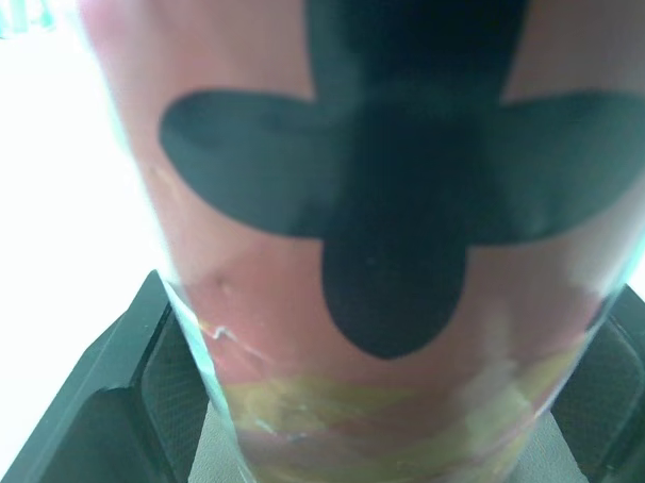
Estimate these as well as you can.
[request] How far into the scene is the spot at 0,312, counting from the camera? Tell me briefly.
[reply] It's 13.3 centimetres away.
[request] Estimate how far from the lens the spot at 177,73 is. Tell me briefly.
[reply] Somewhere near 5.1 centimetres.
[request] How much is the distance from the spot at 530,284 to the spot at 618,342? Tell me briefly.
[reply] ~1.6 centimetres
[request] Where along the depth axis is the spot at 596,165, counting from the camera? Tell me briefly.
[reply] Its depth is about 5.5 centimetres.
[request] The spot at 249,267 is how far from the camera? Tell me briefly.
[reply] The spot at 249,267 sits about 6.3 centimetres away.
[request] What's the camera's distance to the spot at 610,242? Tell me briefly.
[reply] Close to 6.4 centimetres.
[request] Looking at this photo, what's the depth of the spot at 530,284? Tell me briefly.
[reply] 6.3 centimetres from the camera.
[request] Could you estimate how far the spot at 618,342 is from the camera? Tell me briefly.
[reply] About 6.2 centimetres from the camera.
